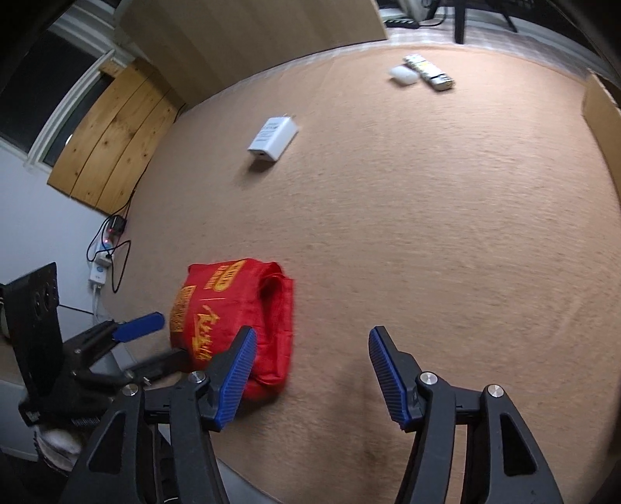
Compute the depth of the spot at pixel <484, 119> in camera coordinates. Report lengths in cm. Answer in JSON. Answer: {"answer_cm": 13.3}
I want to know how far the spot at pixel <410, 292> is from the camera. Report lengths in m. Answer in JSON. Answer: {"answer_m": 0.135}
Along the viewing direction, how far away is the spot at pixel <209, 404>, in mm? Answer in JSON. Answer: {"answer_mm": 63}
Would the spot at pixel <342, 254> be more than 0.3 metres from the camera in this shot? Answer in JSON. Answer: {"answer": false}
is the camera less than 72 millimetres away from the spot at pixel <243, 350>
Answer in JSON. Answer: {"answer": false}
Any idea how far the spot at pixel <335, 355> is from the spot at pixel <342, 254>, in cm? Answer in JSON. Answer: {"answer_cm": 6.8}
